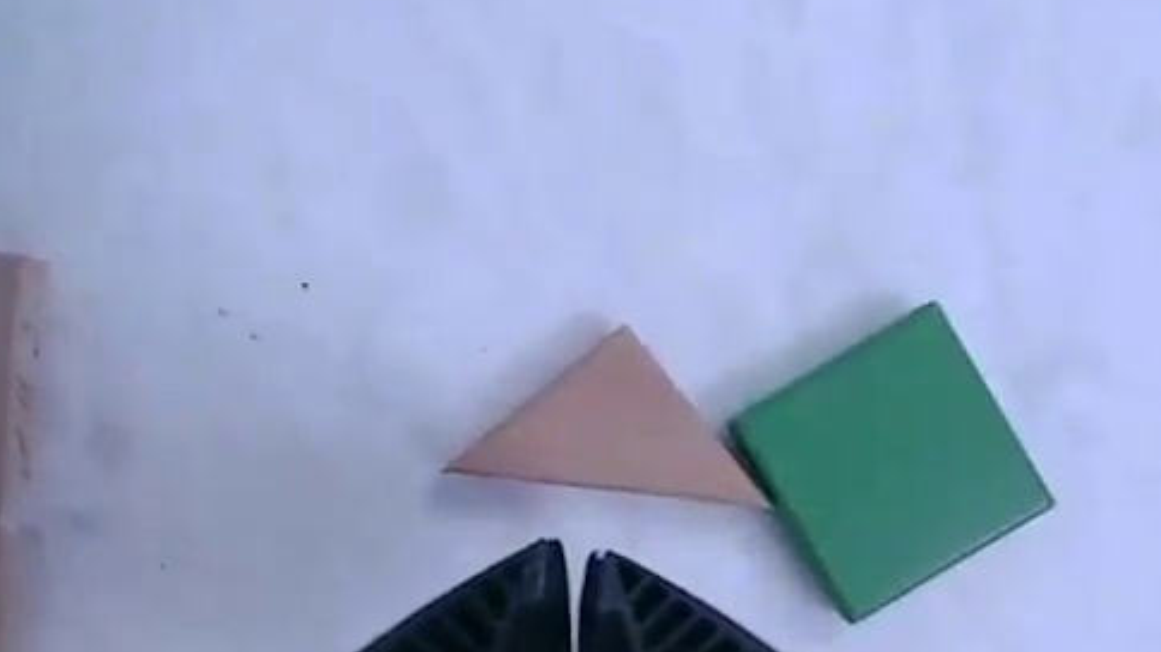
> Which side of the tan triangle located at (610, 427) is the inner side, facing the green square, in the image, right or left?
right
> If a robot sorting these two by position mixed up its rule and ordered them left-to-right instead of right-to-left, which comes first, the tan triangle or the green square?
the tan triangle
